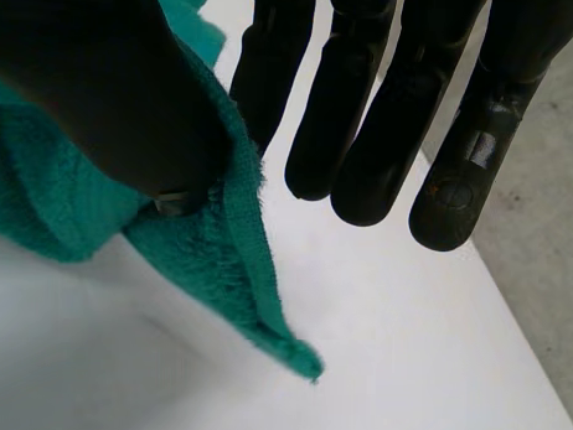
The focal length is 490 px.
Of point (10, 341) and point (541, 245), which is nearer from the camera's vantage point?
point (10, 341)

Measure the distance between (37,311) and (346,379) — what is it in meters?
0.204

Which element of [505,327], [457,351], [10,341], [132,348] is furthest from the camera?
[505,327]

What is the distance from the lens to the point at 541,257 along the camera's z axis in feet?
1.985

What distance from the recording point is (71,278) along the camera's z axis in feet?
0.768

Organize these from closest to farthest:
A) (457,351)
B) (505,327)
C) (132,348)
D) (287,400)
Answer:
(132,348) < (287,400) < (457,351) < (505,327)

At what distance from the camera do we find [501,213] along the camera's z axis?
2.075ft

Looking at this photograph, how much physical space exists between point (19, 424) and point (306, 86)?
0.415 metres

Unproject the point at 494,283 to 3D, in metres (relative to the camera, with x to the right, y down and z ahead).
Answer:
(0.276, 0.091, 0.640)

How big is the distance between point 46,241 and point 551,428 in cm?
56.2

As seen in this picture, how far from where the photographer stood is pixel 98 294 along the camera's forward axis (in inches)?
9.43

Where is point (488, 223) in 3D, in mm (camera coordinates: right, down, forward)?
(268, 12, 644)

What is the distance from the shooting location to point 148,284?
0.262 meters

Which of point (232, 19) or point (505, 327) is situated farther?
point (505, 327)

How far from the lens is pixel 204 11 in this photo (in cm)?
44.5

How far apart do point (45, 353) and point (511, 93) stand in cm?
20.3

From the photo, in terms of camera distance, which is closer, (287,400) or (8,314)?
(8,314)

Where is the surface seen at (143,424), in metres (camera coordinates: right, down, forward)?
(-0.066, 0.097, 0.221)

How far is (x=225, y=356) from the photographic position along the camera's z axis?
272 millimetres

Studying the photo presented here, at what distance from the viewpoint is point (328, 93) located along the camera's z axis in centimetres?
13.5

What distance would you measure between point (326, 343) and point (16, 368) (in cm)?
19.7

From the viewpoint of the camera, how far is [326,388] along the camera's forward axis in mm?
314

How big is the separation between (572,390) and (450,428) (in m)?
0.302
